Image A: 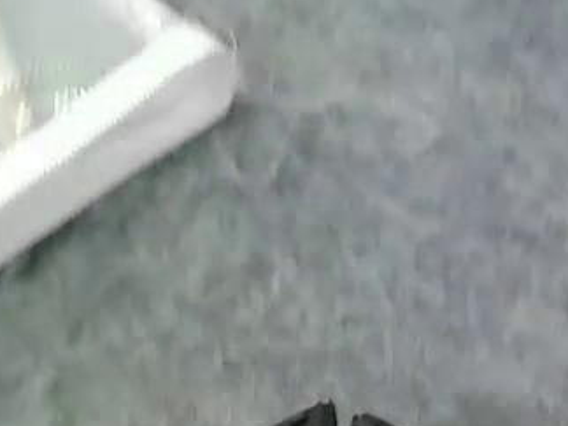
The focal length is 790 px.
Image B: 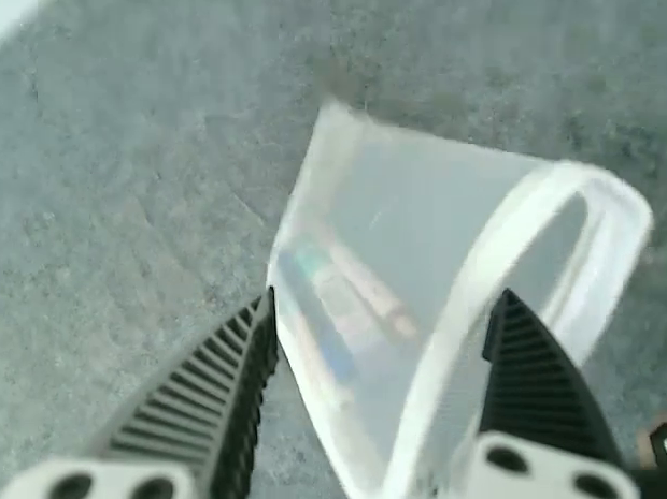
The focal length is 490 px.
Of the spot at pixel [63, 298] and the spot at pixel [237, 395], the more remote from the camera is the spot at pixel [63, 298].
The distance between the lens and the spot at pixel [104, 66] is 29.9 cm.
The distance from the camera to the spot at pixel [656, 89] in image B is 28.5 cm.
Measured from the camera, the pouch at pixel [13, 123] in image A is 21.9 cm away.
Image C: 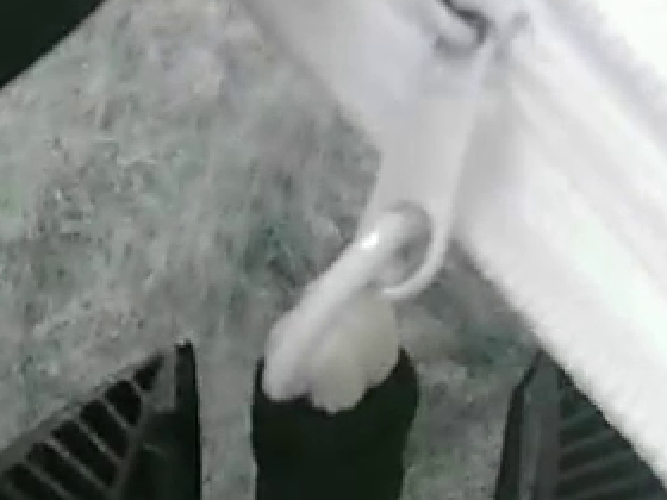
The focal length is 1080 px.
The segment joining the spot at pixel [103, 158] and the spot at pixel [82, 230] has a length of 1.6 cm.
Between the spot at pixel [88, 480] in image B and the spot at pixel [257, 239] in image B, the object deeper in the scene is the spot at pixel [257, 239] in image B.
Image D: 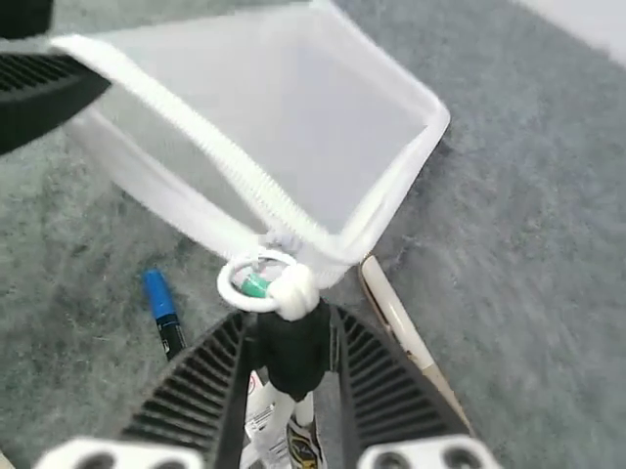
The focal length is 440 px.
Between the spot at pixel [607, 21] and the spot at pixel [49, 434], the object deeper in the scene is the spot at pixel [607, 21].
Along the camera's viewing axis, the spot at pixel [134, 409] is 8.4 cm out.
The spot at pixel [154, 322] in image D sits 21.8 cm from the camera.
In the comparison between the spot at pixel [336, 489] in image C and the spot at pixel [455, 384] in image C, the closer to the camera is the spot at pixel [336, 489] in image C.
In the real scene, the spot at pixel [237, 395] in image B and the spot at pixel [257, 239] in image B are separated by 20.5 cm, point to point.
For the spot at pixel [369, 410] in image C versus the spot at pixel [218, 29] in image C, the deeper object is the spot at pixel [218, 29] in image C.
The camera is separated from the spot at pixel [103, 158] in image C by 21.3 cm.
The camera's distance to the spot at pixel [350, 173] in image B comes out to 27.8 cm.
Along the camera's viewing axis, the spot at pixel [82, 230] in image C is 20.7 cm out.
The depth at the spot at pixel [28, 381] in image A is 18.3 cm.
